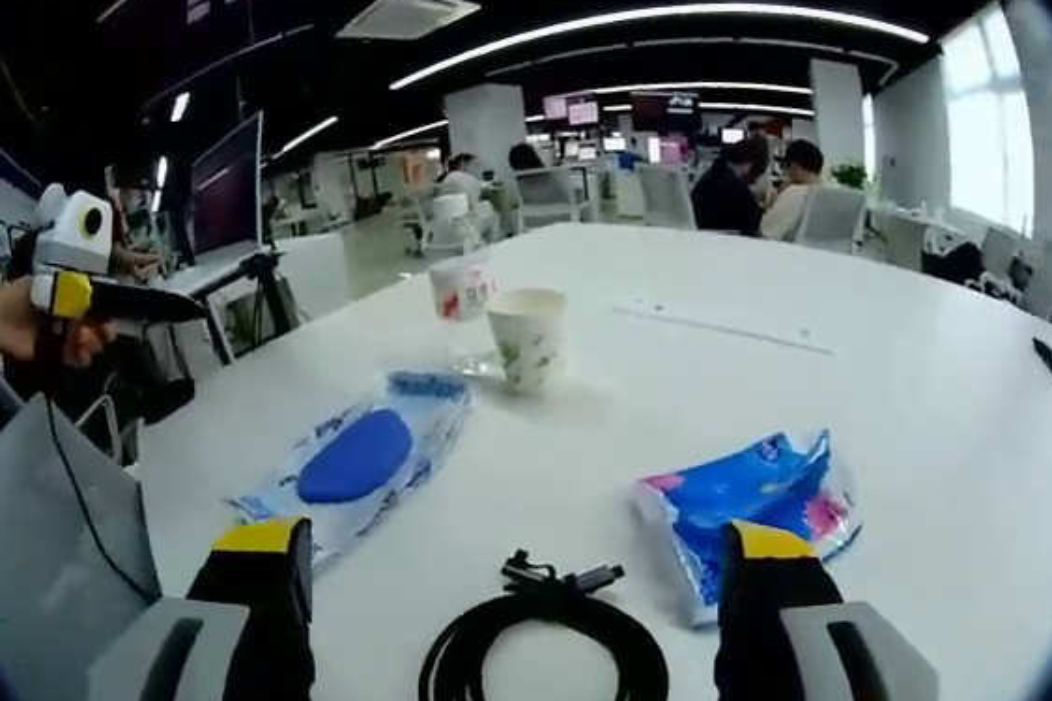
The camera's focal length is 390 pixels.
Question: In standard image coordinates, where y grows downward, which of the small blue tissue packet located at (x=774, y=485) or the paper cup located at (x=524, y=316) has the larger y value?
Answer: the small blue tissue packet

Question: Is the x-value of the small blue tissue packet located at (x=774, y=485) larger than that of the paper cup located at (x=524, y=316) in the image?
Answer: yes

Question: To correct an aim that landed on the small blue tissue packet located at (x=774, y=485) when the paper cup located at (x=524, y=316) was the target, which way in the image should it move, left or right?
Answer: left

